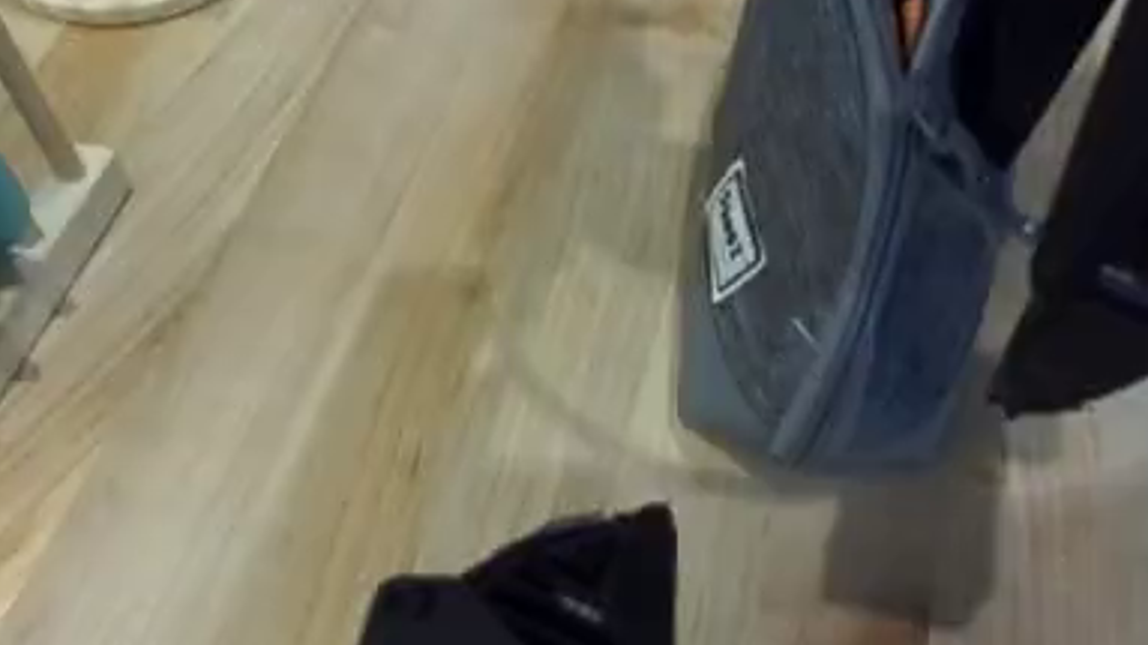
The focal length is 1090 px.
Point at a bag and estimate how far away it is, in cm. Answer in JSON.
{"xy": [858, 217], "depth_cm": 25.5}
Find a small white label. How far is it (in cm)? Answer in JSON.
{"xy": [732, 241], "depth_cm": 29.9}
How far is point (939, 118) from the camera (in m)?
0.249
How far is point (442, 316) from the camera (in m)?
0.330
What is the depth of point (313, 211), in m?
0.347
